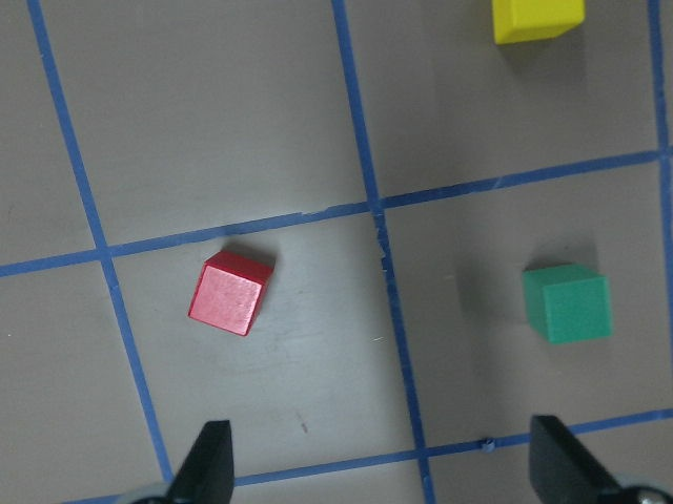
To bring the red block @ (232, 280) horizontally closer to the green block @ (569, 309), is moving it rightward in the image the wrong way?

No.

In top-left-origin pixel coordinates, is the y of the red block @ (232, 280) minus the y of the yellow cube @ (519, 20) positive or negative?

Positive.

Scanning the photo bottom row first and moving up, which gets encountered earlier, the green block @ (569, 309) or the yellow cube @ (519, 20)?

The green block.

For someone being photographed and looking back at this camera, is the yellow cube @ (519, 20) on their left or right?

Left.

Consider two statements: the red block @ (232, 280) is to the right of the green block @ (569, 309), and the red block @ (232, 280) is to the left of the green block @ (569, 309). Which statement fails, the first claim or the second claim?

The first claim.

